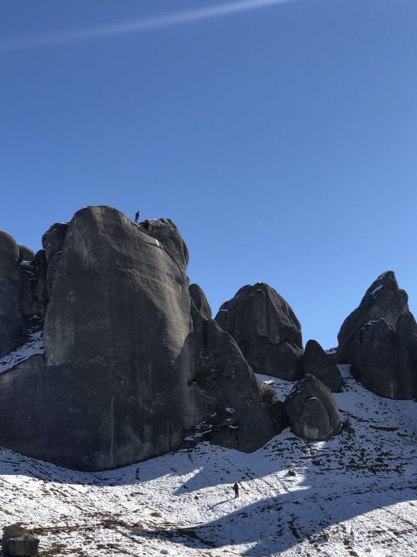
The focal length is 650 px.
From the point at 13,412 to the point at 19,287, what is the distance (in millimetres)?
11347

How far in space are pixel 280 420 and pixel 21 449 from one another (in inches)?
713

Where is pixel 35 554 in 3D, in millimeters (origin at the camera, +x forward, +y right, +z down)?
(23429, -6335, 10069)

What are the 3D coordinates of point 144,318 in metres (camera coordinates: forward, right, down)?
(44.70, -4.42, 2.76)

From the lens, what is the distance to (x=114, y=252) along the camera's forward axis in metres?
45.0

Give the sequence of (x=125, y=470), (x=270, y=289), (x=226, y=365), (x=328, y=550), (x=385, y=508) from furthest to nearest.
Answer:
(x=270, y=289) > (x=226, y=365) > (x=125, y=470) > (x=385, y=508) > (x=328, y=550)

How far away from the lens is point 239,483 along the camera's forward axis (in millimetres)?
38121

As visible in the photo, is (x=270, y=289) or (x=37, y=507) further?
(x=270, y=289)

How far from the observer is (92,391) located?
4144 cm

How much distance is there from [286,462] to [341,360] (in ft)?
72.1

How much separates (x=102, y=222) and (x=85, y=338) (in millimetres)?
8291

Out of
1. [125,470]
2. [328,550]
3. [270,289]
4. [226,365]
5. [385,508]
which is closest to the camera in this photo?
[328,550]

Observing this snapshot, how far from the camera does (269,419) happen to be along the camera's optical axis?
45918mm

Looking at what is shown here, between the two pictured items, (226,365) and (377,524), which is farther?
(226,365)

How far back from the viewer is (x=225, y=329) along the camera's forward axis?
62029 millimetres

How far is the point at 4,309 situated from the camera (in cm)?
4675

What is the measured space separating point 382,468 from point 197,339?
629 inches

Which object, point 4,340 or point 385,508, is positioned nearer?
point 385,508

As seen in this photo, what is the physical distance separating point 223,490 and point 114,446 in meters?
7.97

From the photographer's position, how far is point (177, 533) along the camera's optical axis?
30.0m

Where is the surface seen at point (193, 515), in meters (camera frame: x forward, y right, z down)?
(33.83, -0.77, 12.43)

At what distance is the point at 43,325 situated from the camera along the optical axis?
47472 millimetres

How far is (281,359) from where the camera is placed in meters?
57.7
